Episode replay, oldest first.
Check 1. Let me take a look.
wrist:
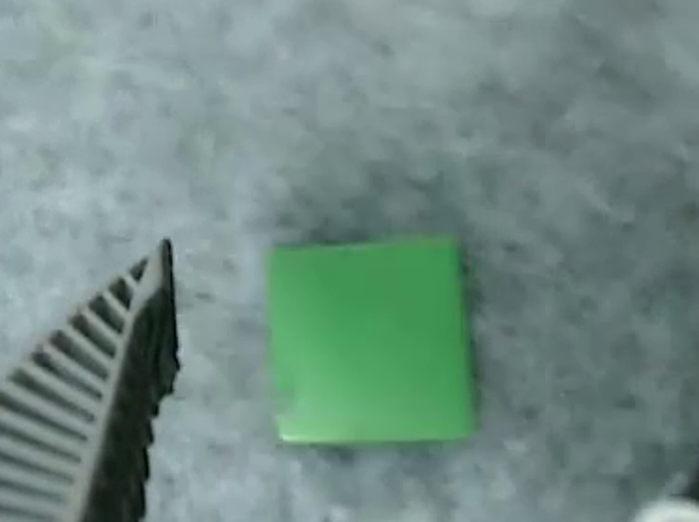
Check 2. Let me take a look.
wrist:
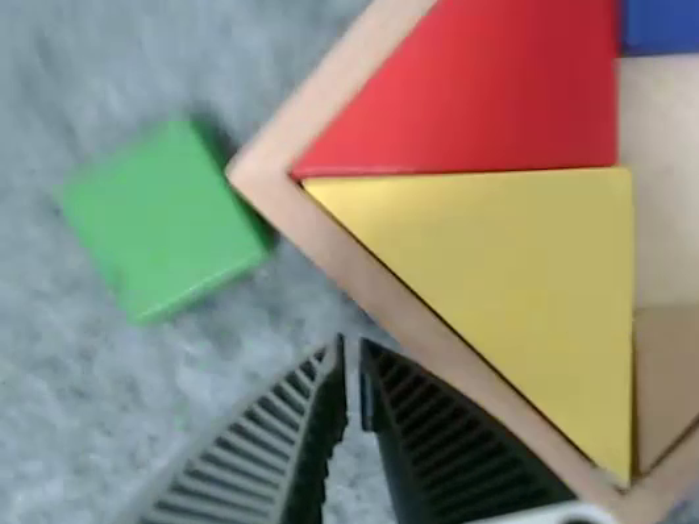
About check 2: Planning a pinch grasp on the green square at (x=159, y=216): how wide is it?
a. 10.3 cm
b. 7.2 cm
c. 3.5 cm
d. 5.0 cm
c. 3.5 cm
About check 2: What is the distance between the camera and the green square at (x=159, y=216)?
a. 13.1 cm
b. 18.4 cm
a. 13.1 cm
